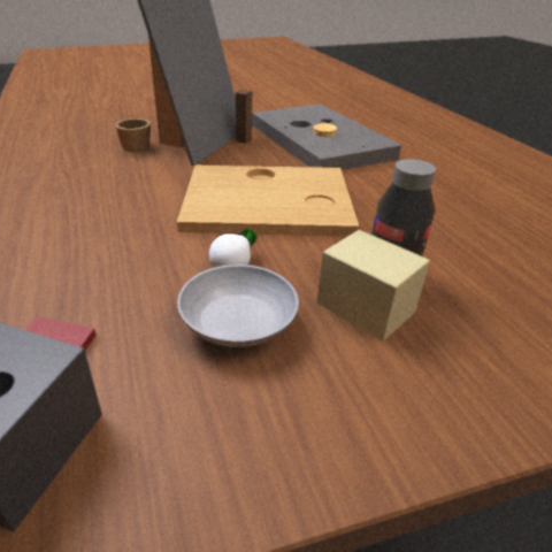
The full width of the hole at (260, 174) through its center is 3.6 cm.
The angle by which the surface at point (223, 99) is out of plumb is 17°.
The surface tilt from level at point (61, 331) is 0°.
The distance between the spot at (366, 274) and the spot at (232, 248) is 11.9 cm.
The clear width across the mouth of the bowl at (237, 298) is 8.9 cm.
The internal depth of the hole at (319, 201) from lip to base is 0.3 cm.
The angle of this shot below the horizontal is 36°.
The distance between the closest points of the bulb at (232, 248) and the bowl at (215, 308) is 0.9 cm.
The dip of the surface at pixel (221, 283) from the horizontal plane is 47°.
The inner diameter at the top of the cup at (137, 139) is 4.3 cm.
